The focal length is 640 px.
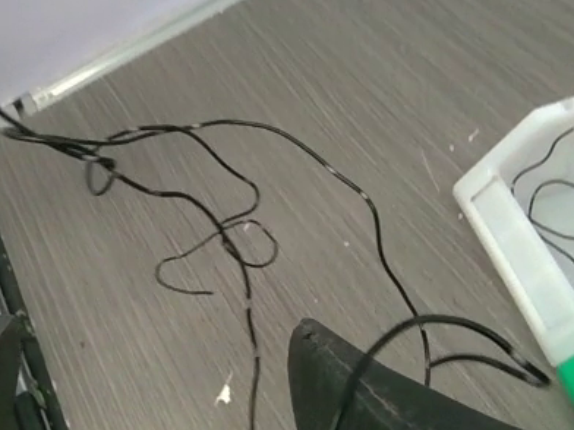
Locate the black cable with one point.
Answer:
(249, 334)

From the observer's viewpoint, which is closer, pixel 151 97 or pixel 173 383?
pixel 173 383

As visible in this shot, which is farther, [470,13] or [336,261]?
[470,13]

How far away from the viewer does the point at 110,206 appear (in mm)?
475

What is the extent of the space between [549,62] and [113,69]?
35.1 centimetres

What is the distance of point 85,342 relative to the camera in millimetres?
413

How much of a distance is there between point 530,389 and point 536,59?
24.8cm

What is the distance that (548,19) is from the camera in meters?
0.519

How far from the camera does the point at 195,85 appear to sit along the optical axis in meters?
0.536

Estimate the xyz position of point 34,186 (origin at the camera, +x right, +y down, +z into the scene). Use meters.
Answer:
(-0.208, -0.024, 0.498)

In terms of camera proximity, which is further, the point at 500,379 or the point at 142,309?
the point at 142,309

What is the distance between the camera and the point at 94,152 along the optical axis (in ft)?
1.669

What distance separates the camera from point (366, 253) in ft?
1.399

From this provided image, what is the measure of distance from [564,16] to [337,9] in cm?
16.7

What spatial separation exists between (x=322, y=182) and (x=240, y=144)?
74 millimetres

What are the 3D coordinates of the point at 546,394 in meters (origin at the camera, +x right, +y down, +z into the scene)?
(0.137, 0.097, 0.366)

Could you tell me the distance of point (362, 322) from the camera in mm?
400

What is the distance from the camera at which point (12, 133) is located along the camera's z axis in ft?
1.762
